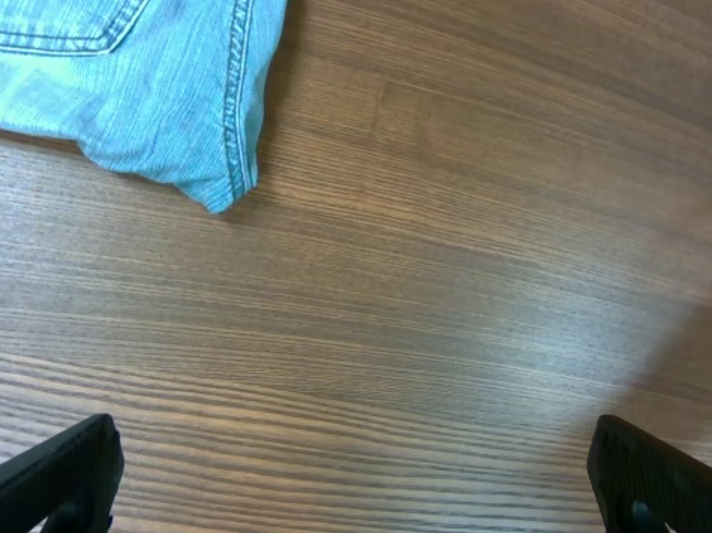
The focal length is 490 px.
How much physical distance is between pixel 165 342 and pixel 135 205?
0.08m

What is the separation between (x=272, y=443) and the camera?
1.017ft

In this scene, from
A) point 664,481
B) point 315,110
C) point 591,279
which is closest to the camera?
point 664,481

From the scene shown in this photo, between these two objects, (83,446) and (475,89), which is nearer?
(83,446)

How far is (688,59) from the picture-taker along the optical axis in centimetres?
41.3

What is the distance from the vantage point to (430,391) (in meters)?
0.34

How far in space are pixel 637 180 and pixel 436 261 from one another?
19.4 cm

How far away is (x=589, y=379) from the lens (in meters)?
0.38

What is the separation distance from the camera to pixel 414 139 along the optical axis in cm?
34.1

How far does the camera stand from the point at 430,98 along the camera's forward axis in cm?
34.5

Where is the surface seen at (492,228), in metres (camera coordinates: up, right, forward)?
(0.028, 0.100, 0.357)

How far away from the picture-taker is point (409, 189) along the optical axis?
33.9 centimetres

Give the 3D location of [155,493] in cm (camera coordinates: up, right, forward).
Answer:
(-13.6, -12.0, 29.0)

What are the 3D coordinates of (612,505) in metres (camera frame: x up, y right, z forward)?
(-0.043, 0.047, 0.087)

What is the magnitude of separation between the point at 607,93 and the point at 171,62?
329 mm

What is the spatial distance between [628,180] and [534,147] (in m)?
0.09

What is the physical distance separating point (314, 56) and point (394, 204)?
0.11 meters

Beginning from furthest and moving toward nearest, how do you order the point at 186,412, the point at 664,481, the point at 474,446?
the point at 474,446 → the point at 186,412 → the point at 664,481

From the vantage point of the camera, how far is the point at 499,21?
14.23 inches

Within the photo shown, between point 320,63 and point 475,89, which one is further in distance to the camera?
point 475,89

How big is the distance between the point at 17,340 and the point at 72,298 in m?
0.04

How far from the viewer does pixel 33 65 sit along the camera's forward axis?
0.835ft
